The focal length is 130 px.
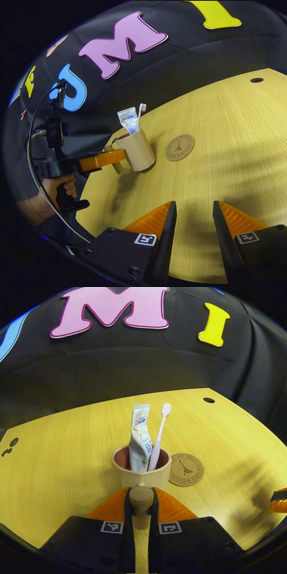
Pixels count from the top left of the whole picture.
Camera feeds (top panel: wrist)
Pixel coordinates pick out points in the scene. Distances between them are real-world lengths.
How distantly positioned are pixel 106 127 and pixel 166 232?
902 mm

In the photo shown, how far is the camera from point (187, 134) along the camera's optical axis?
33.5 cm

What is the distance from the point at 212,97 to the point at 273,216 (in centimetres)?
44.7

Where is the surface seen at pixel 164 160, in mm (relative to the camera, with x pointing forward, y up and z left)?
(331, -49, -54)

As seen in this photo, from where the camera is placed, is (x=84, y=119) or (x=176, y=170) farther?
(x=84, y=119)

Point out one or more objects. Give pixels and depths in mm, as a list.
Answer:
- table (271,159): 123 mm

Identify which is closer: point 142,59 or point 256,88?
point 256,88

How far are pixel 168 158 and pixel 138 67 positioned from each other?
0.480 meters

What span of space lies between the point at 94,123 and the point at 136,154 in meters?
0.674

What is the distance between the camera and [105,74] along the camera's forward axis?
0.549 m

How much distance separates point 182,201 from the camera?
0.205 m

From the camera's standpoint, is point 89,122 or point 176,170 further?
point 89,122

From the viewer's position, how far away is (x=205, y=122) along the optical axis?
0.316m

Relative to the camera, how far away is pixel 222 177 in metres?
0.179

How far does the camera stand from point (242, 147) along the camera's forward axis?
183 millimetres

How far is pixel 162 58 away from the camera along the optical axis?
0.441 m

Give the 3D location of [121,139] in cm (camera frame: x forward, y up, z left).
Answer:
(32.8, 1.0, 5.7)

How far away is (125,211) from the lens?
304mm
